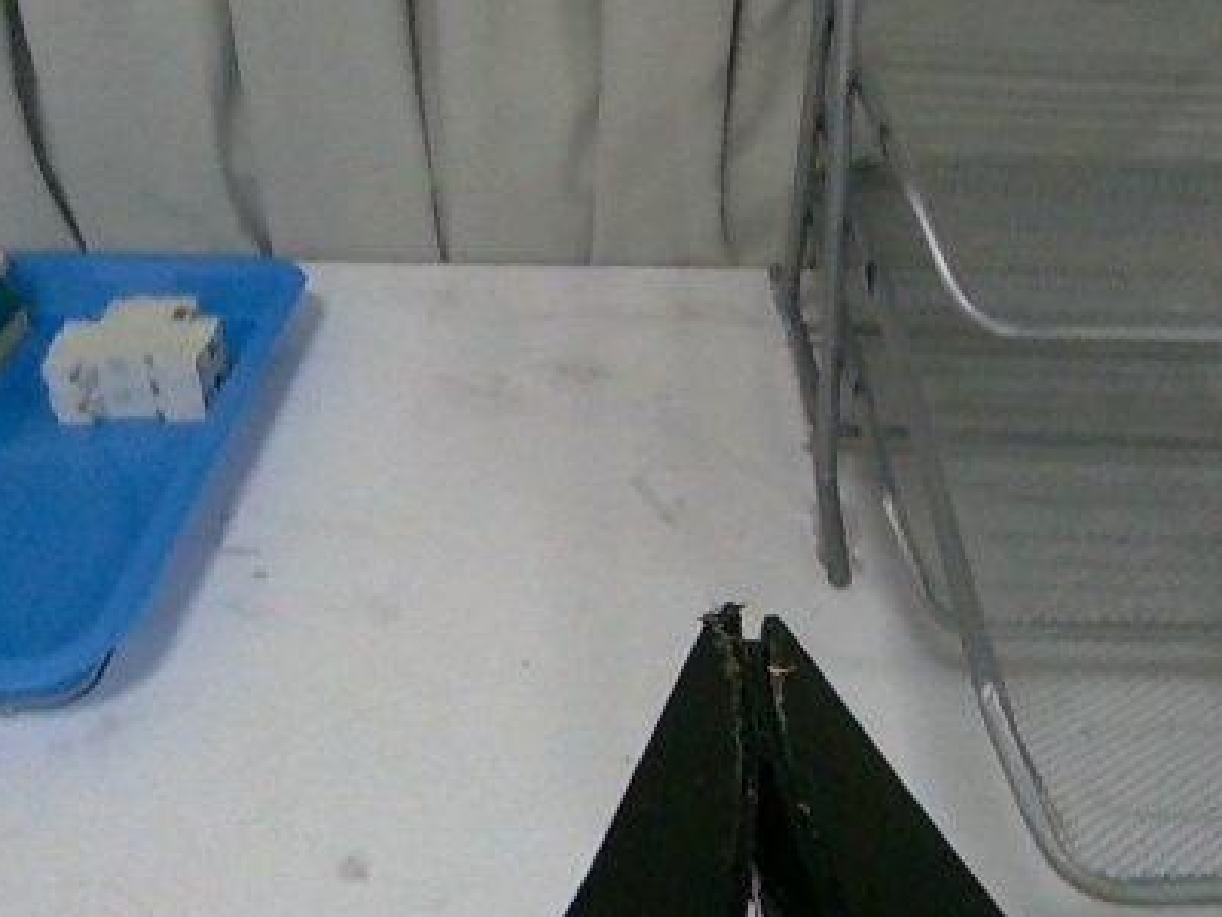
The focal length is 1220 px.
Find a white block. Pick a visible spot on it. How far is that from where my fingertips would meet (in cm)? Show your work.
Where the fingertips would meet: at (723, 615), depth ≈ 10.2 cm
White block: at (129, 359), depth ≈ 59.3 cm
Ahead = object depth - fingertip depth = 59.3 - 10.2 = 49.1 cm
Right of the fingertips ≈ -24.6 cm
Down from the fingertips ≈ -2.1 cm
Straight-line distance = √(ahead² + right² + down²) = √(49.1² + (-24.6)² + (-2.1)²) = 55.0 cm
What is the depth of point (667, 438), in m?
0.598
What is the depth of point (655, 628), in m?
0.486
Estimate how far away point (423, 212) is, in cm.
70.5
